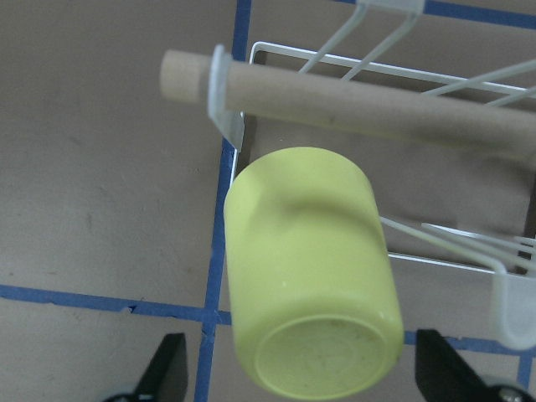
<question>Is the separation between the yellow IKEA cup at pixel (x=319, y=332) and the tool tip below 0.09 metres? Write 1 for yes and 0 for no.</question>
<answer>1</answer>
